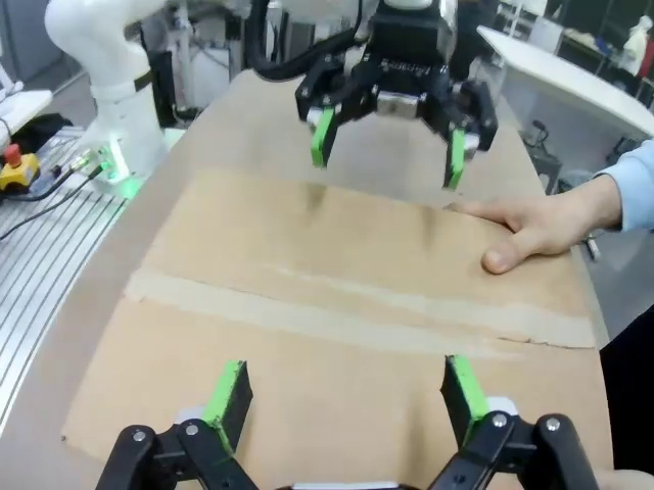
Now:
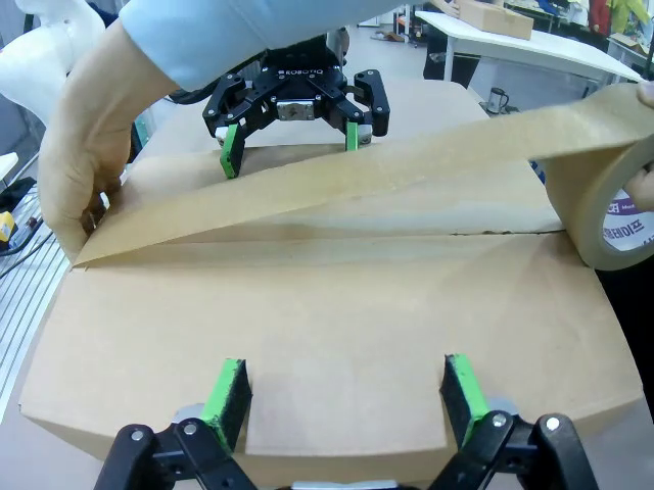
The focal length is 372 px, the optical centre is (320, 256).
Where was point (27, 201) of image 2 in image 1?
[53, 144]
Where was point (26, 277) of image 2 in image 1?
[43, 228]
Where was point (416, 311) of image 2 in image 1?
hidden
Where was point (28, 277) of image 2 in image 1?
[45, 228]
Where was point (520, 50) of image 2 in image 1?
[566, 92]
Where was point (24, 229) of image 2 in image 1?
[47, 175]
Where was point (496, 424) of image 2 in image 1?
on the gripper
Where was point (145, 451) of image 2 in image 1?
on the gripper
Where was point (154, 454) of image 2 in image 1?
on the gripper
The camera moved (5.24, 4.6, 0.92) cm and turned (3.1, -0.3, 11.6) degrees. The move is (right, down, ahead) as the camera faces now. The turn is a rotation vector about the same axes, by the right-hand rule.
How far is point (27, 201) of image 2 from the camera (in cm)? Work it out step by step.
In image 1: (53, 144)
Lens distortion: too large to triangulate
Depth ≈ 80.9 cm
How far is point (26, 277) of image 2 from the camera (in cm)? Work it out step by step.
In image 1: (43, 228)
Lens distortion: too large to triangulate
Depth ≈ 58.2 cm
